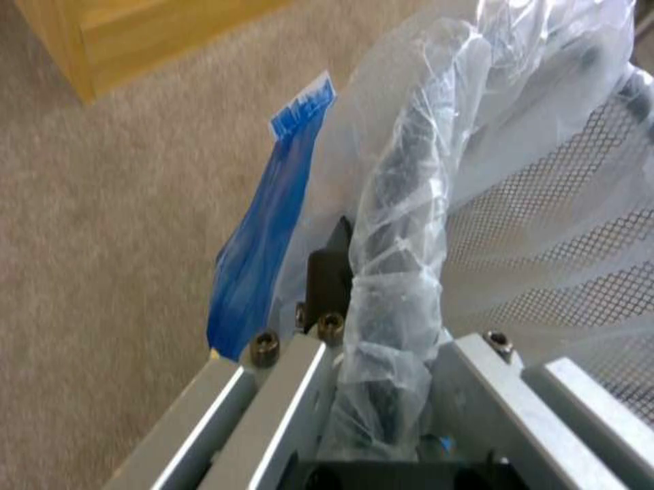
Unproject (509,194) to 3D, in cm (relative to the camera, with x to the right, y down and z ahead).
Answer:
(11.6, -2.3, 21.0)

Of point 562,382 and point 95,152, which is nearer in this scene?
point 562,382

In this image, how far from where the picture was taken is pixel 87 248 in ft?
1.309

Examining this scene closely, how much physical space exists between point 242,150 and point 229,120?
4.5 centimetres

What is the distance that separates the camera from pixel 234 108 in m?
0.544

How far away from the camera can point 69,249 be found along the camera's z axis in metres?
0.392

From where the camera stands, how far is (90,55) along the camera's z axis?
1.371ft

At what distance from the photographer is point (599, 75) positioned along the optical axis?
0.145 meters

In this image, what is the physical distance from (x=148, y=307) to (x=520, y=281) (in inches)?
15.40

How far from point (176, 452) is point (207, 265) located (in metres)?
0.399

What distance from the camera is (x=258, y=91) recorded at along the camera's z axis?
0.575m

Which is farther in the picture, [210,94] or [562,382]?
[210,94]

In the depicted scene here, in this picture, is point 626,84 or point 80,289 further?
point 80,289

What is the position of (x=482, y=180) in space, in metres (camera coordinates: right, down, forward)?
(0.090, -0.028, 0.191)

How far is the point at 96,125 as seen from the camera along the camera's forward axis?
0.452m

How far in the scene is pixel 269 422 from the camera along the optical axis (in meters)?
0.074

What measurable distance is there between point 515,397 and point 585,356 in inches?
7.15
